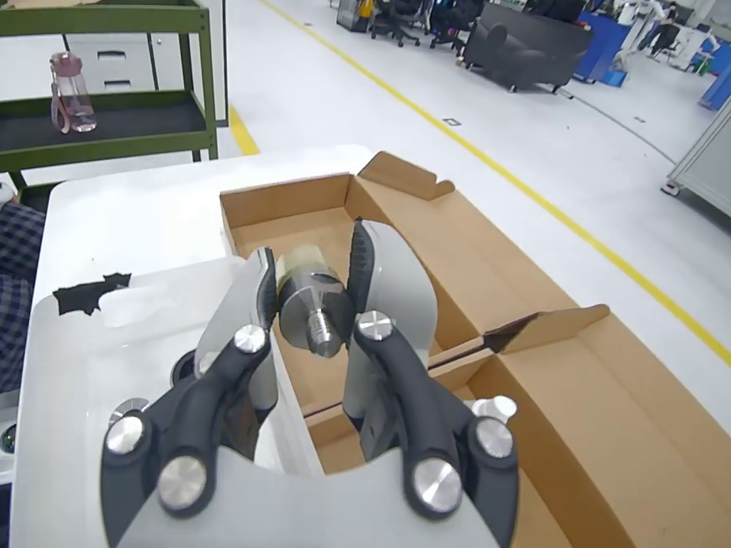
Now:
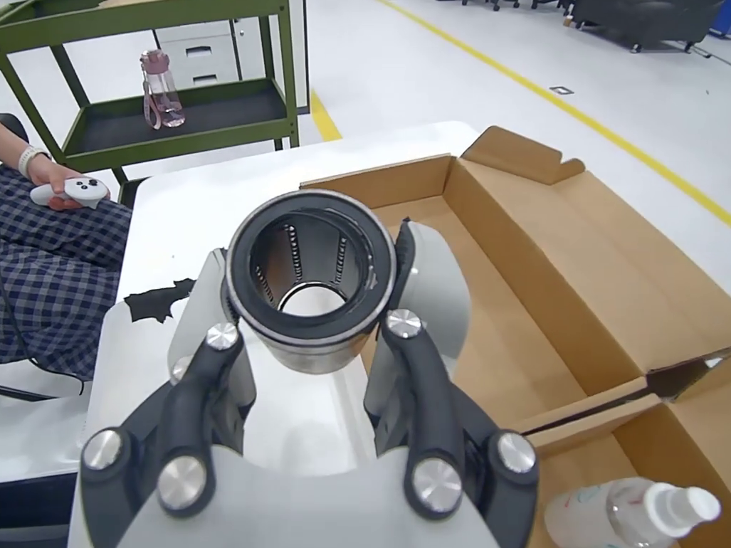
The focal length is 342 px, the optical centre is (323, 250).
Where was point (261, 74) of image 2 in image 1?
[179, 85]
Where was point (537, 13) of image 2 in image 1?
[435, 52]
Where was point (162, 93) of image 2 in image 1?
[72, 96]
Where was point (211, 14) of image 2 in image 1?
[130, 26]
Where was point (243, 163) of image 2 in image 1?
[163, 173]
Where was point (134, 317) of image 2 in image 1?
[62, 311]
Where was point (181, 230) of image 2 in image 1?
[101, 235]
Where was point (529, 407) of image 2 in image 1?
hidden
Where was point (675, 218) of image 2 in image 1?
[539, 231]
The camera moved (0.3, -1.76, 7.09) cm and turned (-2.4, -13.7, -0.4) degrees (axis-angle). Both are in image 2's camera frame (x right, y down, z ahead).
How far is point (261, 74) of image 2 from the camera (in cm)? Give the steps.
In image 1: (179, 85)
Lens distortion: small
With the camera's turn undone = (179, 85) rotated by (2.4, 13.7, 0.4) degrees = (267, 78)
Parallax in x = 267 − 261 = 6 px, too small to triangulate
Depth ≈ 186.9 cm
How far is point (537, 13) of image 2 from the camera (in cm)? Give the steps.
In image 1: (435, 52)
Lens distortion: too large to triangulate
Depth ≈ 357.4 cm
